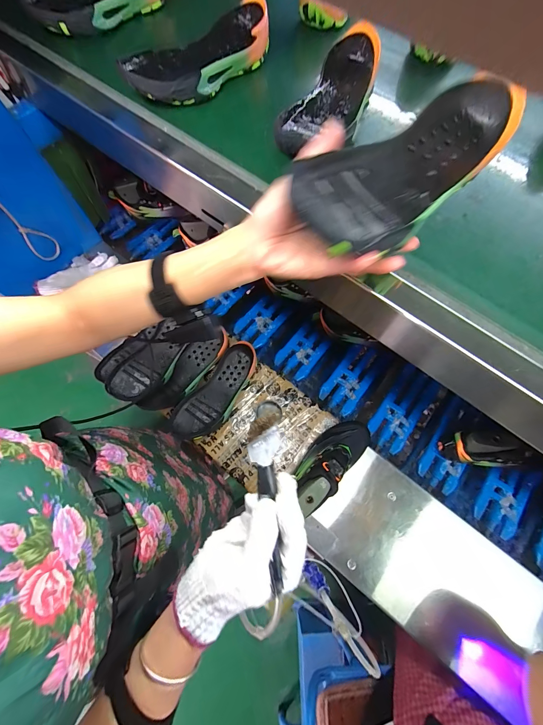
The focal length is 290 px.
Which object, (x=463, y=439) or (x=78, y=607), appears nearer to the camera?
(x=78, y=607)

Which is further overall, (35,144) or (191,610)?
(35,144)

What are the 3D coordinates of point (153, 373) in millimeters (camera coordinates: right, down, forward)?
(-258, 24, 626)

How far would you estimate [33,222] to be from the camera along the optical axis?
685 millimetres

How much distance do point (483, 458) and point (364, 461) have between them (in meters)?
0.647

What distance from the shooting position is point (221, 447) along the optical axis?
2.049ft

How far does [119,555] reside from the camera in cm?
30.4

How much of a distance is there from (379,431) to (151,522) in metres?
0.520

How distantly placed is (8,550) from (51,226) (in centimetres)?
79.4

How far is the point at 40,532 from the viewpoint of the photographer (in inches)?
7.67

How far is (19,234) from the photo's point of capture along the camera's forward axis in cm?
63.8

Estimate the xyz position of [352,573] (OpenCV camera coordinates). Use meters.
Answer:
(0.158, 0.410, 0.554)

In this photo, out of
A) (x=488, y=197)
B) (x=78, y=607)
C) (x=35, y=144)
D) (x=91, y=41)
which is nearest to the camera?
(x=78, y=607)

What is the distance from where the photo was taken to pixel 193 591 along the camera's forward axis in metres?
0.265

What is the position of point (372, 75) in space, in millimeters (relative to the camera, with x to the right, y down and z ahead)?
(149, -422, 420)

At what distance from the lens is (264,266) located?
28.9 centimetres

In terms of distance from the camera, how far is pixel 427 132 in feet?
0.904

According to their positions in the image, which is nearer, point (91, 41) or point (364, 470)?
point (91, 41)

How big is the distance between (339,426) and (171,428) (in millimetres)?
362

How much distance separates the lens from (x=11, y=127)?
0.544 metres

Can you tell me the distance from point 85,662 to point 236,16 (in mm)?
788

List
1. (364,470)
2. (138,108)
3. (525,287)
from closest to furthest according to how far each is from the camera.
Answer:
(525,287)
(138,108)
(364,470)

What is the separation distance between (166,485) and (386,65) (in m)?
0.779
